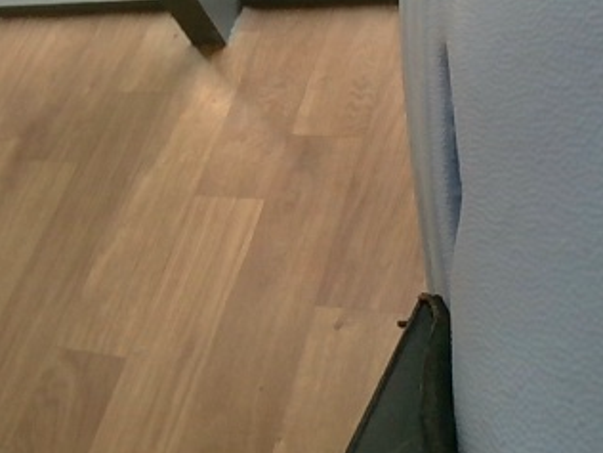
So how far away from us is the spot at pixel column 174, row 429 in this picture? I need it in m. Reply in plain English.
I'd say 0.864 m.
Let me know the depth of the spot at pixel column 306, row 295. I need it in m. Reply in plain English.
Approximately 0.882 m.
Distance from the spot at pixel column 266, row 387 to the spot at pixel column 353, row 127? I need it in m. Reply in plain English.
About 0.348 m.
